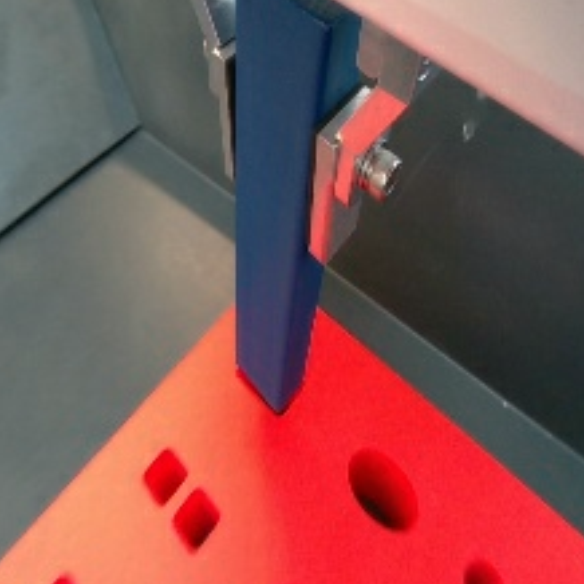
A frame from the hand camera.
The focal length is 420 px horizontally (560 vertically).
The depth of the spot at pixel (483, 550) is 202mm.
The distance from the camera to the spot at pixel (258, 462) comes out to 220mm.
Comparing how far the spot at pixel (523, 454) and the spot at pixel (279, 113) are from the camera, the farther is the spot at pixel (523, 454).
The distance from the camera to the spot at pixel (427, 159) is 277mm.
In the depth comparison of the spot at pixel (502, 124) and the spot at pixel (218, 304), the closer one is the spot at pixel (502, 124).
